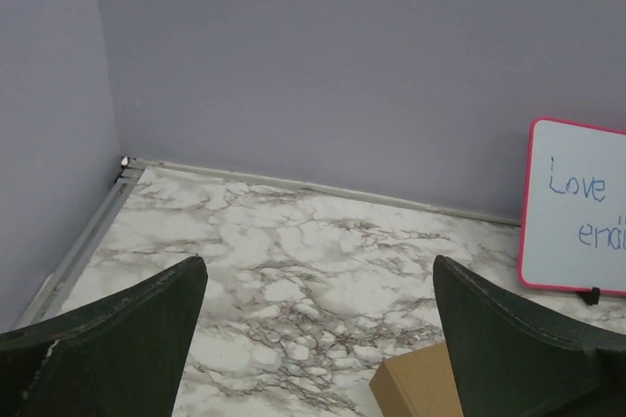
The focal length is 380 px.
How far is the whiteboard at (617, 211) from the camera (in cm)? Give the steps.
Actual size ≈ 29.4 cm
Edges: (611, 292), (623, 133)
Size in pixels = sqrt((623 - 611)^2 + (292 - 133)^2) = 159 px
Distance from the camera = focal length * actual size / size in pixels = 380 * 29.4 / 159 = 70.3 cm
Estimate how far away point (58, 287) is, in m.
0.48
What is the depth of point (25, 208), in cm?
45.4
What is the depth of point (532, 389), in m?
0.08
